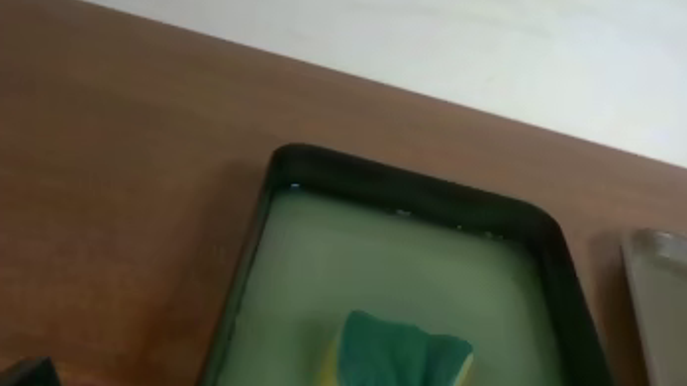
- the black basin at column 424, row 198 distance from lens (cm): 42
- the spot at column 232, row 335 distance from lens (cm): 31
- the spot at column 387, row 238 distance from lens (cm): 41
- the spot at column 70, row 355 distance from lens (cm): 29
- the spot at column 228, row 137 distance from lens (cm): 47
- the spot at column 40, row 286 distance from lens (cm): 31
